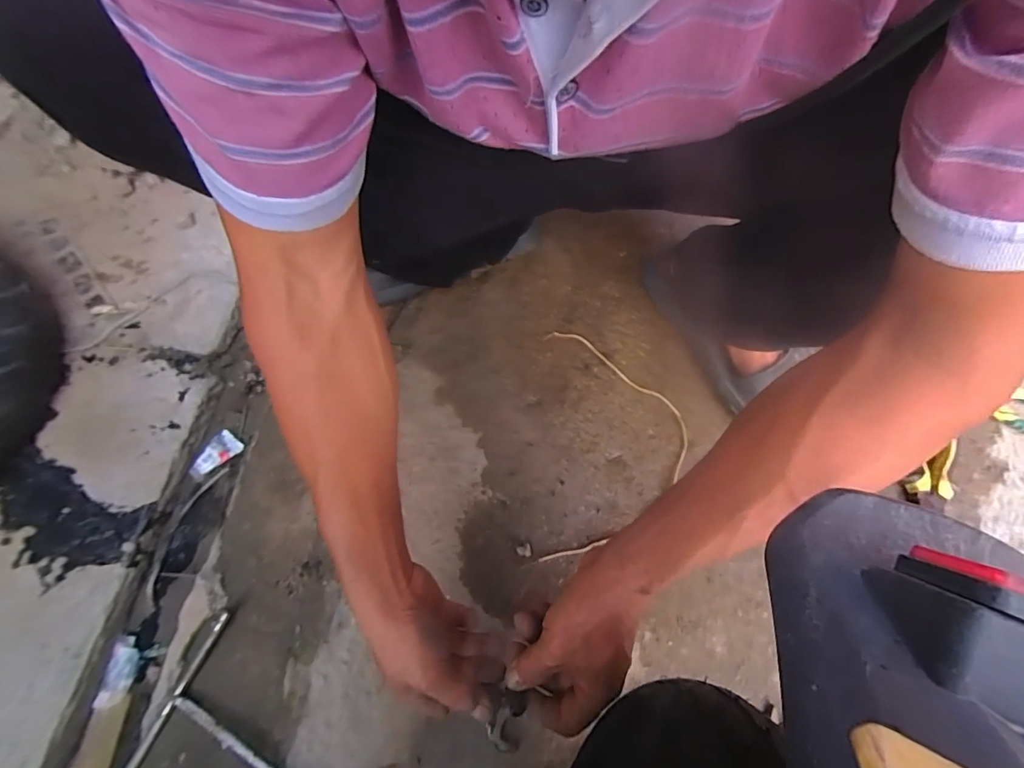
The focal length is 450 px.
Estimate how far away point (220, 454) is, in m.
0.56
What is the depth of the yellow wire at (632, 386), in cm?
53.8
